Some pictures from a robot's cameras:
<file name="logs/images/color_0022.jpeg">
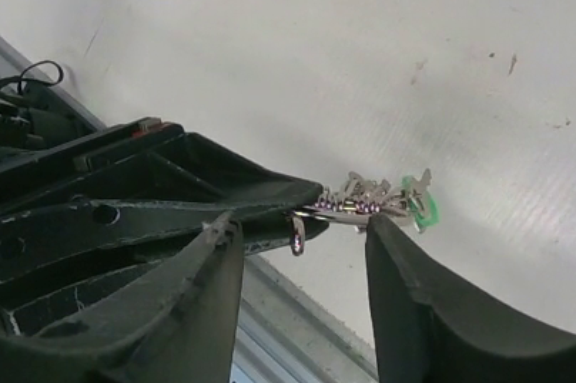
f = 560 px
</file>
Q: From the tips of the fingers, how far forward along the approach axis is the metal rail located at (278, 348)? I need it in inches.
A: 3
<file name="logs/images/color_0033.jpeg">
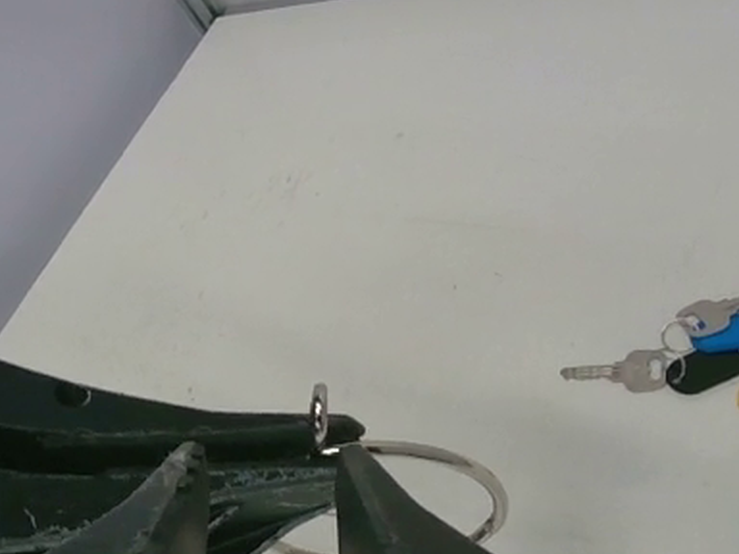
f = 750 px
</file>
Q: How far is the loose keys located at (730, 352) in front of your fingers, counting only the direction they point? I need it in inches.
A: 6
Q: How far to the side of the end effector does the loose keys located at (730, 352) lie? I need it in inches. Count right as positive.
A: 9
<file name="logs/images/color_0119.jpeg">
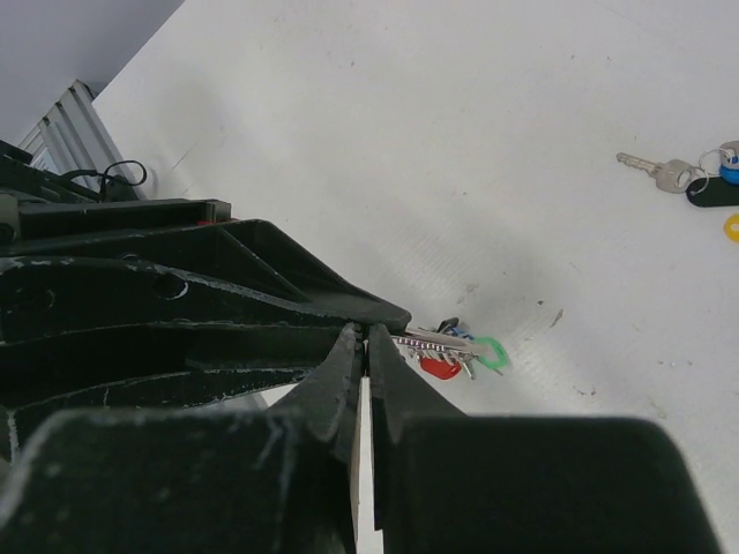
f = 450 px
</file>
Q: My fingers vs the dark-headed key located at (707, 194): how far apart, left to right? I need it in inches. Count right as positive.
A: 9
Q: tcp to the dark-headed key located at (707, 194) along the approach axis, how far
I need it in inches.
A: 6
